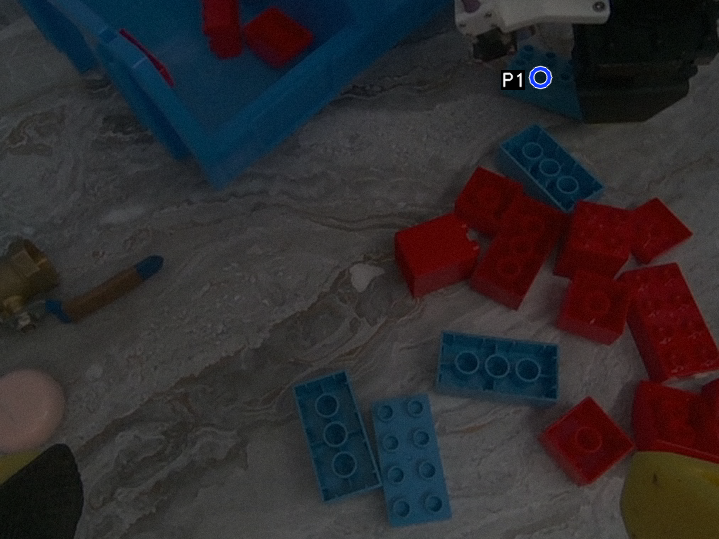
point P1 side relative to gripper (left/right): Right
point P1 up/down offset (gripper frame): 2.9 centimeters up
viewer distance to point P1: 37.9 centimeters
